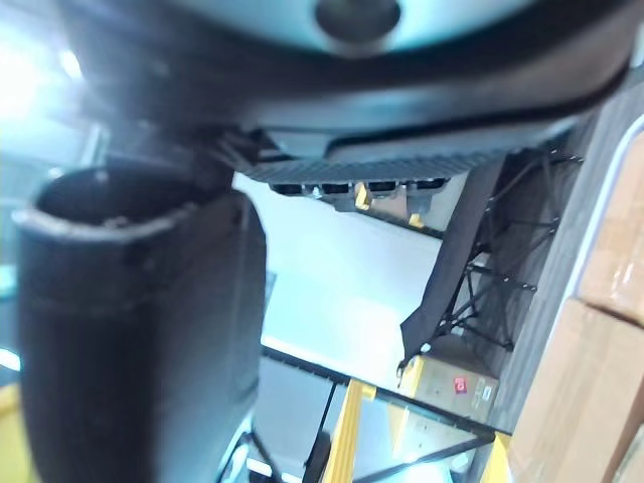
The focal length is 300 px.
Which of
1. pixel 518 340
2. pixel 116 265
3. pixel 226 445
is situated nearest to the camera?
pixel 116 265

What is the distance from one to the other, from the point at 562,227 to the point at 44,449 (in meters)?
1.79

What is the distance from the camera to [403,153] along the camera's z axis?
0.199 feet

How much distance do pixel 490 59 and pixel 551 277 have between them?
1664 mm

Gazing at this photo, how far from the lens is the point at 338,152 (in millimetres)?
62

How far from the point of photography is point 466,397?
1573 mm

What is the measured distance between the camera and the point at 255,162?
0.202ft

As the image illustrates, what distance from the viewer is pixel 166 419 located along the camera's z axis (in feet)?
0.17

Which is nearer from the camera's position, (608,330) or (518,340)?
(608,330)

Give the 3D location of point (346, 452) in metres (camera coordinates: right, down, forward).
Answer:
(0.042, 0.472, 0.698)

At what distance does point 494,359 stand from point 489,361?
5.4 centimetres

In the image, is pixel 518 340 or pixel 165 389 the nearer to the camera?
pixel 165 389

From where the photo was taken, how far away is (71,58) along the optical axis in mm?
48

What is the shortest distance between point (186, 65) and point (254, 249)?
0.110ft

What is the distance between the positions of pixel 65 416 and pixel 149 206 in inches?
1.41

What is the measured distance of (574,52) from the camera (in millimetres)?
45

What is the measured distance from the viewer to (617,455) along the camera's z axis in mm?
295

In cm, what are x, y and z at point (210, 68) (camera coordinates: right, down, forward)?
(-1.9, -2.8, 4.8)

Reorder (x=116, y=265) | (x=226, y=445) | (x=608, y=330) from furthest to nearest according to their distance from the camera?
(x=608, y=330) → (x=226, y=445) → (x=116, y=265)

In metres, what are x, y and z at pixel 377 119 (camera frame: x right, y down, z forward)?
(0.008, -0.022, 0.052)

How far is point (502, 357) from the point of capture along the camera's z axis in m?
1.53

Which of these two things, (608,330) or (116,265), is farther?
(608,330)

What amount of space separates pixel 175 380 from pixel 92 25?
0.185 ft
